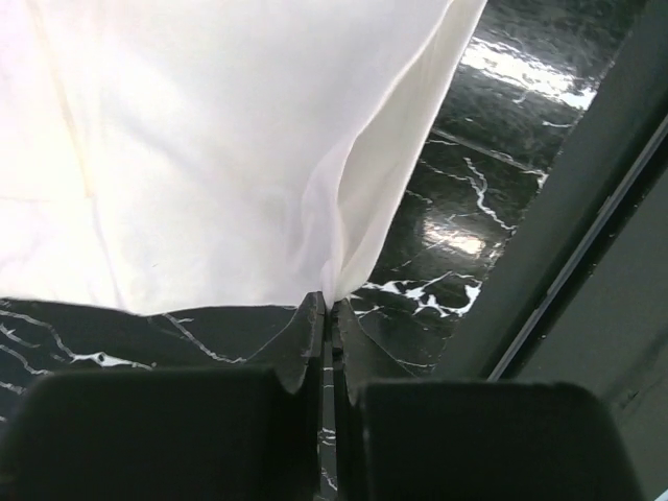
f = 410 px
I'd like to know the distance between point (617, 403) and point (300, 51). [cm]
25.0 cm
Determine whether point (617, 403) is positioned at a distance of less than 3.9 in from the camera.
nope
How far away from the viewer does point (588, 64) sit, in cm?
16.6 cm
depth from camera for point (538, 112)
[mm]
175 mm
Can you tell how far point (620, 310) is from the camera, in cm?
20.6 cm
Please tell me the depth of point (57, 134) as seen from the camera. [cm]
20.6 cm
